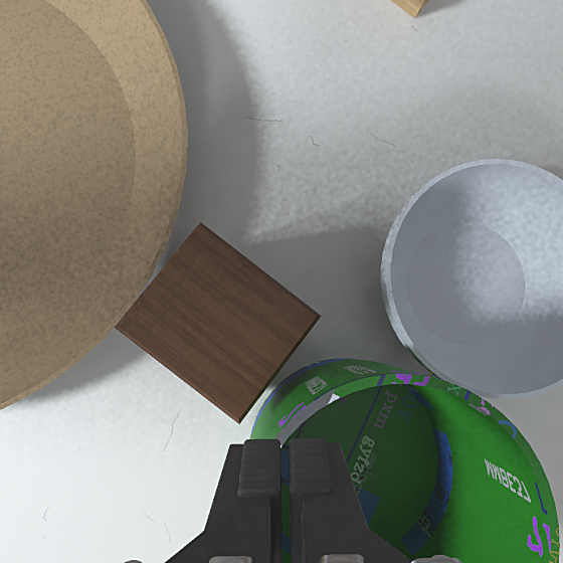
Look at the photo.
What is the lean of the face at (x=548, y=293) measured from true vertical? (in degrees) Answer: 44
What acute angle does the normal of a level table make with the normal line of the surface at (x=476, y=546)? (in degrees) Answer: 89
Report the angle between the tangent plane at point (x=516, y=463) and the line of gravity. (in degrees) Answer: 0
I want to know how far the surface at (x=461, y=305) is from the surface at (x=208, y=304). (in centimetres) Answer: 13.7
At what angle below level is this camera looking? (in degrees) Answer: 84
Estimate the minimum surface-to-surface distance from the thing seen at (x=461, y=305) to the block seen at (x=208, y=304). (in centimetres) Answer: 3.4
